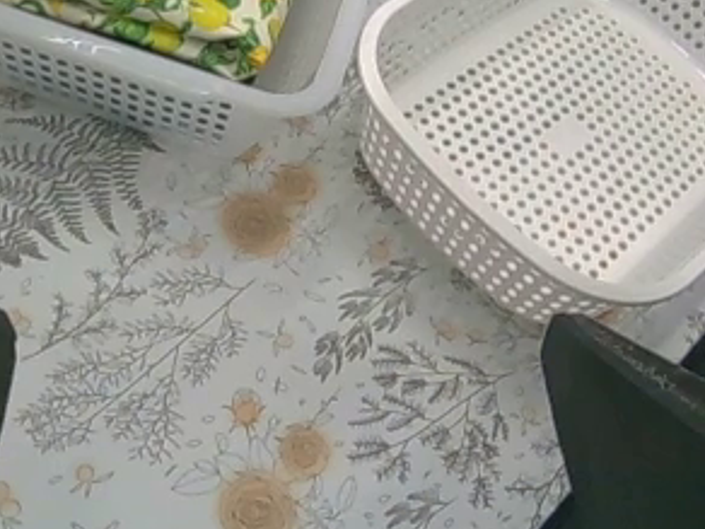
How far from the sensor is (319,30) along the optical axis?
55.9 centimetres

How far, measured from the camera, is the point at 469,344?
57.4 cm

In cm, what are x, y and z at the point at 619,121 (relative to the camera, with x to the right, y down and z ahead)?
(19.5, -10.5, 70.4)

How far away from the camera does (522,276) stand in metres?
0.538

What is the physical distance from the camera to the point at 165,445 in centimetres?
48.6

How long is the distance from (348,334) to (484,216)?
10.6 cm

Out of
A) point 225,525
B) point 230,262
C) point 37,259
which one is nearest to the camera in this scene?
point 225,525

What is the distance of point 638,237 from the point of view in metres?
0.651

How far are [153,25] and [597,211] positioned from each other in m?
0.319

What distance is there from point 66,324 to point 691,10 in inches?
20.91

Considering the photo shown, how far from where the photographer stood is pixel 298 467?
0.503 metres

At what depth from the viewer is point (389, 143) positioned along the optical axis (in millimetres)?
553

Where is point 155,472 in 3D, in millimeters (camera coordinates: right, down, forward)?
(-100, 105, 478)

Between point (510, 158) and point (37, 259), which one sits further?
point (510, 158)

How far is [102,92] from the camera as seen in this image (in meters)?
0.529

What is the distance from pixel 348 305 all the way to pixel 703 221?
0.270 metres

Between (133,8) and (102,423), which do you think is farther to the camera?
(133,8)

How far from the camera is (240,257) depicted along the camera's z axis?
55.5cm

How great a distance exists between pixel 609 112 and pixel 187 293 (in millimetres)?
354

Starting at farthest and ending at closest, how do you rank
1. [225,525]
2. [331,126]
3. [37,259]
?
[331,126] → [37,259] → [225,525]

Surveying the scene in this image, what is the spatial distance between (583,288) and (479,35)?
26.2 centimetres

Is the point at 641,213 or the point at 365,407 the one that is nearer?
the point at 365,407

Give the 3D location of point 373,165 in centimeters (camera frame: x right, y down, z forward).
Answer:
(1.2, -6.2, 59.5)
